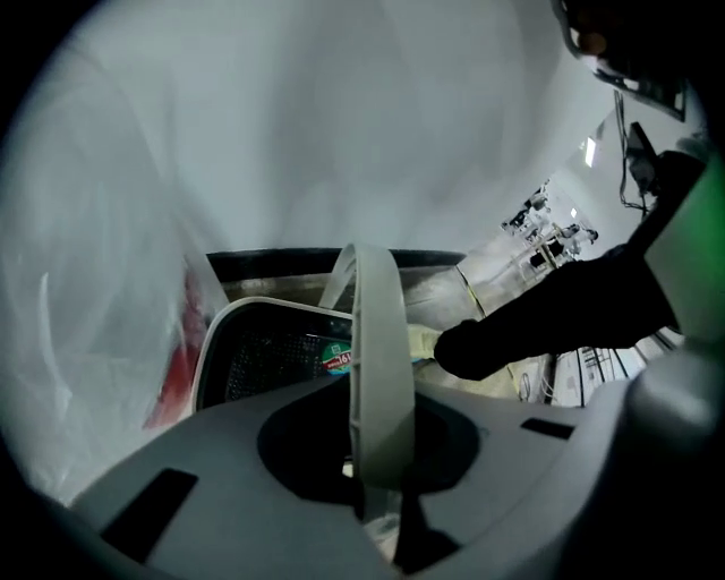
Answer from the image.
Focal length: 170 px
Say how far point 466,280 is from point 441,315. Give it in metres.
=> approx. 0.353 m
Say how far point 475,227 is from point 284,192. Give it in metres.
=> approx. 0.653 m
Say how far point 307,136 is from point 358,168. Give it in metres.
=> approx. 0.100 m
Which is nearer in depth, point 475,227 or point 466,280?
=> point 475,227
From this vantage point, how far off is point 284,192, in metres?
=> approx. 0.251 m
Distance of point 484,293 from the lens, in metres?
=> approx. 0.950 m
Where along the depth axis is point 441,315, counting from the camera, in metres?
=> approx. 0.720 m
From where this photo was taken, how far away is point 307,136, in metres?
=> approx. 0.184 m
